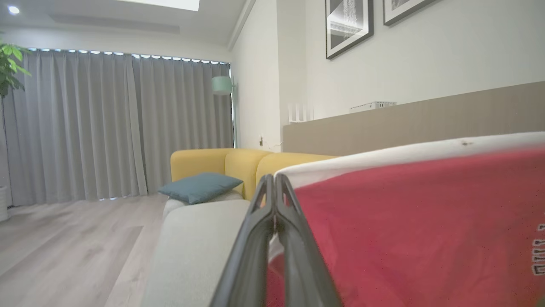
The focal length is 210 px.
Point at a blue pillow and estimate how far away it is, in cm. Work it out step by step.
Location: (196, 189)
Opposite edges: (170, 197), (235, 178)
Span in the image = √((235 - 170)² + (197 - 178)²) = 68 px
Physical span ≈ 49.0 cm
Distance = focal length · physical span / span in the image = 210 · 49.0 / 68 = 151.3 cm
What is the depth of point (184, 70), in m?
3.26
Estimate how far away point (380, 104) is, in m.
0.96
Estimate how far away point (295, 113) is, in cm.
175.9
